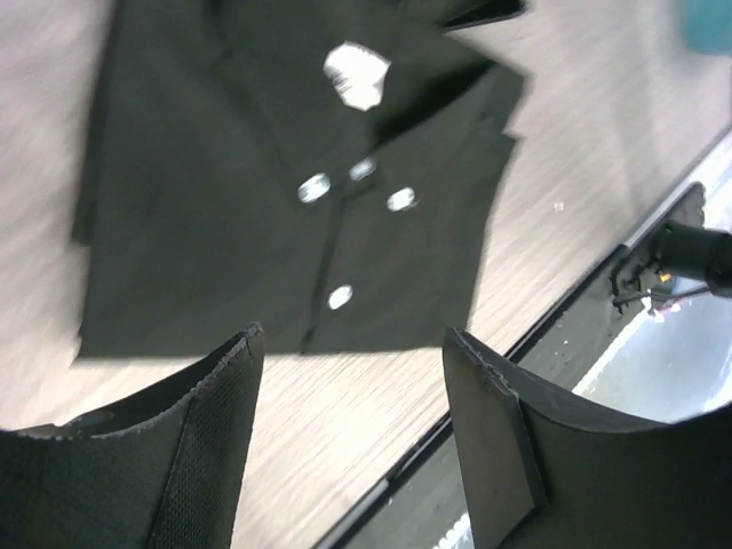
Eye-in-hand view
If I'm looking through this camera, how far away is pixel (681, 245) in millimeters? Digits only. 512
Has pixel (285, 321) got more than 100 millimeters of space between it and the camera? Yes or no? Yes
how far apart pixel (285, 321) and pixel (681, 245)
Report lengths in millimeters. Digits only. 480
Not the pixel distance, the real one: how far is pixel (490, 214) from pixel (337, 196) in millimeters? Digits only. 151
For this image, determine the depth of pixel (673, 376). Report lengths in millimeters. Digits only. 707
For pixel (490, 214) and pixel (337, 196), whose distance to the camera is larger? pixel (490, 214)
